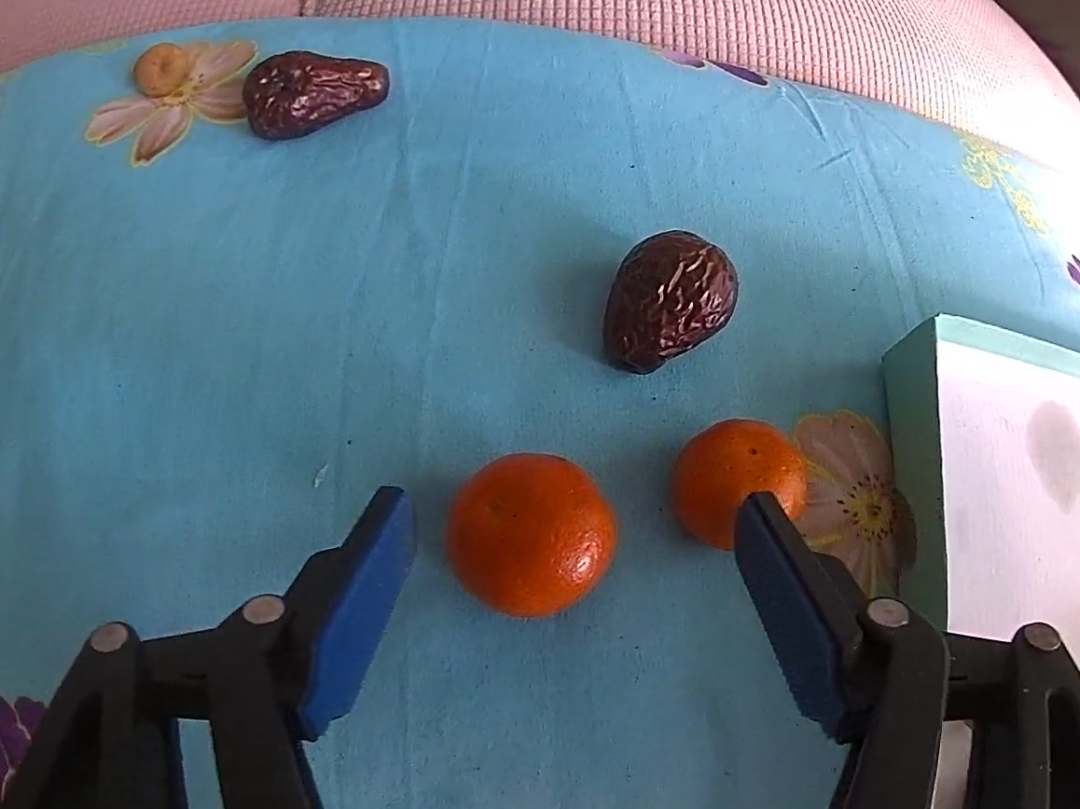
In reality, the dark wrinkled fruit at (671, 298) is 4.2 cm wide.
